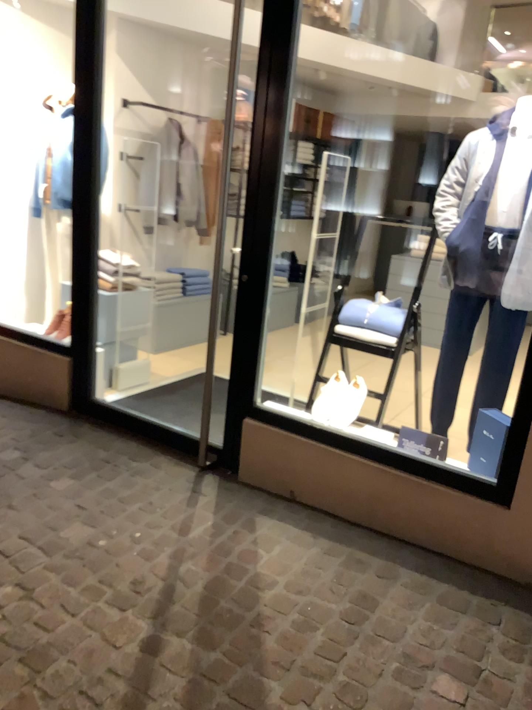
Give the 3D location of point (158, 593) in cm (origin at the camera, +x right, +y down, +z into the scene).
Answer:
(-36, 84, 201)

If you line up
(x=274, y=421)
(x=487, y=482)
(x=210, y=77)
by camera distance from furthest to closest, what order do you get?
(x=210, y=77)
(x=274, y=421)
(x=487, y=482)

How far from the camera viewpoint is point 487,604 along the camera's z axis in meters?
2.04

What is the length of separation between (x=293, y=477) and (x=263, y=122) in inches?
59.5

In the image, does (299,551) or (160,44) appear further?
(160,44)

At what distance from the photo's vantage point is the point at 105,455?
116 inches

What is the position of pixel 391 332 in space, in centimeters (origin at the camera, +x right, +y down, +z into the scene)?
(61, -7, 287)

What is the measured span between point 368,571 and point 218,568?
550 mm

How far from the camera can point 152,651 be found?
1767 mm

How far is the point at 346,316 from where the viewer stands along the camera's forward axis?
2951 mm

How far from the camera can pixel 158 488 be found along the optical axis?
268cm

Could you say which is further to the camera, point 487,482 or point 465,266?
point 465,266

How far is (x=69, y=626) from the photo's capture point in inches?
73.0

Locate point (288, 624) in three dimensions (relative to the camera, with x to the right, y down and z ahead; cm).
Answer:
(7, 88, 190)

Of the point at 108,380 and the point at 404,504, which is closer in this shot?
the point at 404,504

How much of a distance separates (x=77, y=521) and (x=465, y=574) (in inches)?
60.0

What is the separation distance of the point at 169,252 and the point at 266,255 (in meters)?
2.39

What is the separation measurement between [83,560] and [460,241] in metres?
1.99

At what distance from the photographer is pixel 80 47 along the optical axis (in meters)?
2.88

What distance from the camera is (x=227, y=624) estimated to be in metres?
1.89

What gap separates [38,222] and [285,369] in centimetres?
213

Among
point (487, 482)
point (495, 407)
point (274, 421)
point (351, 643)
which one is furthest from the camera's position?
point (274, 421)

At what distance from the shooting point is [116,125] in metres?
4.30
